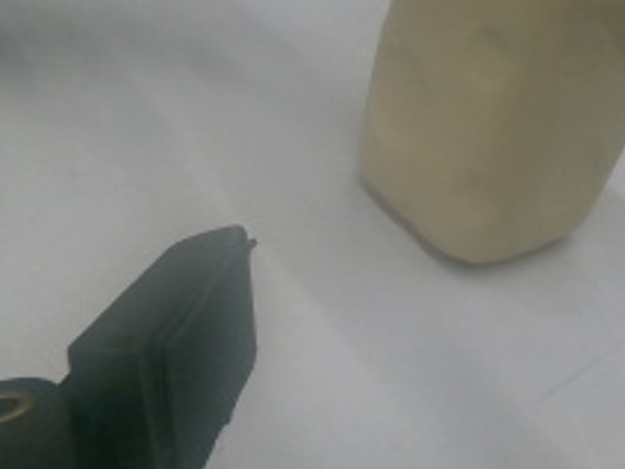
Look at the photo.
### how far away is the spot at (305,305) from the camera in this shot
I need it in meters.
Roughly 0.21 meters.

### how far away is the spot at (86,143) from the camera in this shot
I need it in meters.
Roughly 0.26 meters.

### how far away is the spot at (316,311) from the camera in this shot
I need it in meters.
Roughly 0.21 meters.

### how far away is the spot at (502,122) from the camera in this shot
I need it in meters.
Roughly 0.19 meters.

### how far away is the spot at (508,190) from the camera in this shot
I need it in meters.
Roughly 0.21 meters.

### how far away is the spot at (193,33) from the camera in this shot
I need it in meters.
Roughly 0.36 meters.

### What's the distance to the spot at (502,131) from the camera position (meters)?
Roughly 0.19 meters.

